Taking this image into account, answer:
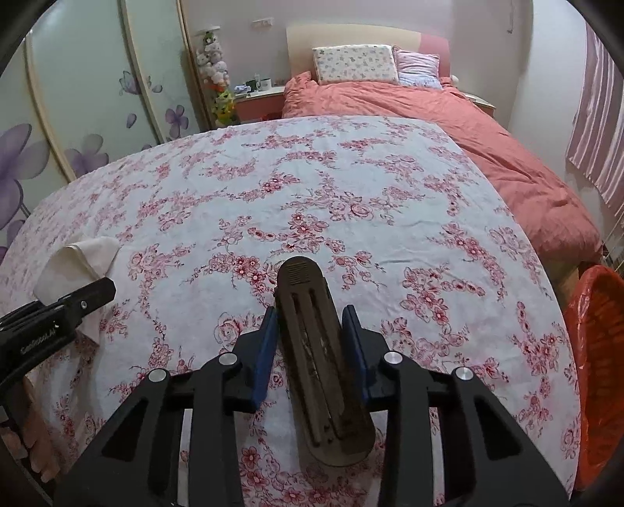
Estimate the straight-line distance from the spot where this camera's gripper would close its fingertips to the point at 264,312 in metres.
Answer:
0.029

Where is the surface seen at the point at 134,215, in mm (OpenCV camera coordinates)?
(-195, -43, 210)

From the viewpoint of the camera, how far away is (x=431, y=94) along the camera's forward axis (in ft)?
4.331

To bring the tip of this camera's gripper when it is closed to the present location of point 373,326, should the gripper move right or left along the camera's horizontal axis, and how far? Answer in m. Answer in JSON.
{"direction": "right", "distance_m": 0.032}

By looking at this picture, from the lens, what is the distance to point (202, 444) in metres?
0.040

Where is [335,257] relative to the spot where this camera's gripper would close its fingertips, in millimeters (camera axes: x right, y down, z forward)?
(14, -34, 26)

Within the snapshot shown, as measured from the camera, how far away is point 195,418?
0.158 feet

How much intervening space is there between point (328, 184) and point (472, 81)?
2716 mm

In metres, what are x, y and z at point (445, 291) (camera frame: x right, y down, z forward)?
(0.083, 0.024, 0.132)

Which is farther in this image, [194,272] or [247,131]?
[247,131]

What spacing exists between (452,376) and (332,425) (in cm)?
5.1

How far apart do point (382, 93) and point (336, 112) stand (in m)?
0.618

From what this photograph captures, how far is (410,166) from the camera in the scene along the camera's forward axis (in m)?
0.222

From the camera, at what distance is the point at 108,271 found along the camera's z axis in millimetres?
163

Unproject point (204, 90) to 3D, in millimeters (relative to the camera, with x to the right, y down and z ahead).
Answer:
(-944, -1443, 1608)

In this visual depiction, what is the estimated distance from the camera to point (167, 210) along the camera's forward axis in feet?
0.676

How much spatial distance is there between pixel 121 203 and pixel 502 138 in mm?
1562

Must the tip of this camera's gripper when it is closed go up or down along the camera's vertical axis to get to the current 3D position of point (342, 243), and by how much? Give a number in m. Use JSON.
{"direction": "up", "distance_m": 0.044}

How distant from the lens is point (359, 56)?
1.381 metres

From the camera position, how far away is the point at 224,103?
5.431ft

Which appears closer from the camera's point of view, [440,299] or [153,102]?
[440,299]

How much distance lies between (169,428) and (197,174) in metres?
0.256

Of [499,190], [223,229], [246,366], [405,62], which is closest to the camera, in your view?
[246,366]

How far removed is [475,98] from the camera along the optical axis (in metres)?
1.586

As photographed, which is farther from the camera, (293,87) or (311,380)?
(293,87)

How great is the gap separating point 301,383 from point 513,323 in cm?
13.6

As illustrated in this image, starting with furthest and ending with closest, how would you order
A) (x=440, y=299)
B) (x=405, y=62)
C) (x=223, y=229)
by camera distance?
1. (x=405, y=62)
2. (x=223, y=229)
3. (x=440, y=299)
